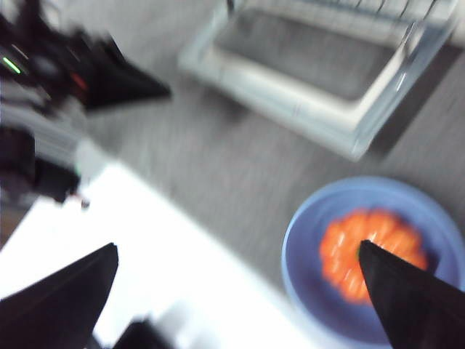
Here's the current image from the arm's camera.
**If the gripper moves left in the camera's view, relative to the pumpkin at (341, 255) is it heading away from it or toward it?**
Away from it.

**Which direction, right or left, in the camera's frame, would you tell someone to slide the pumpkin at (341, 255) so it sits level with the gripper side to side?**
Left.

